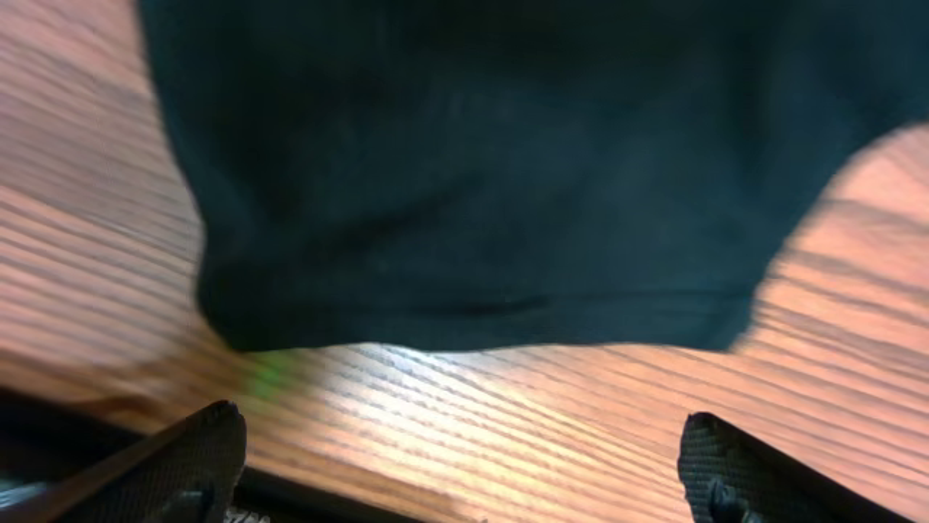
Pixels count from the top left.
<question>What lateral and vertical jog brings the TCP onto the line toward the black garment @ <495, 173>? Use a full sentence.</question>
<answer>To aim the arm at the black garment @ <495, 173>, jog it 0.008 m right and 0.040 m up.</answer>
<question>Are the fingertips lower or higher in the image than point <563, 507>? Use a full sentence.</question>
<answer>The fingertips are higher in the image.</answer>
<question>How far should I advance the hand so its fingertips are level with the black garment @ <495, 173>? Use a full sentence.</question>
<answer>The along-axis distance from the fingertips to the black garment @ <495, 173> works out to 0.044 m.</answer>
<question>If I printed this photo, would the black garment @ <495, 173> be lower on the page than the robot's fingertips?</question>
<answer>No.</answer>
